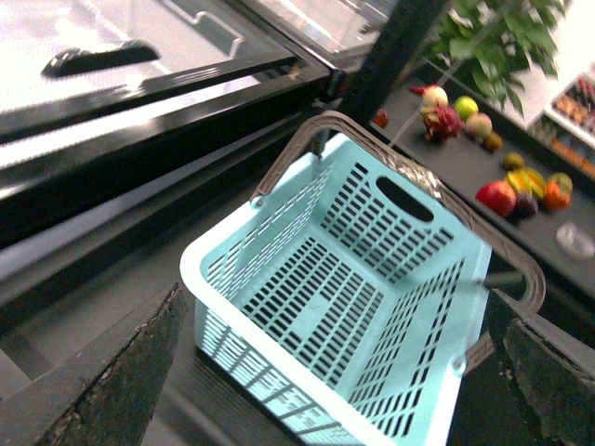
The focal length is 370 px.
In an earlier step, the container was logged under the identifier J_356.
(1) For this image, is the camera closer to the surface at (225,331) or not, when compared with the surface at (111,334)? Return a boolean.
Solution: False
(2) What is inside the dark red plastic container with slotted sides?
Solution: The container is pale turquoise, and it is empty.
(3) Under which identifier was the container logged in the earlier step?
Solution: J_356
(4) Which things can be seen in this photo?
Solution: A slotted container with a handle, fruit-like objects, a dark surface, black gripper parts, and blurred plant-like shapes.
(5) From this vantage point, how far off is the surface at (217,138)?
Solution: 23.5 inches.
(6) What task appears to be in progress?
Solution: The gripper appears to be positioned over the container, possibly to grasp or move it.
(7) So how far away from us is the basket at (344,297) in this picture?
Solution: 24.6 inches.
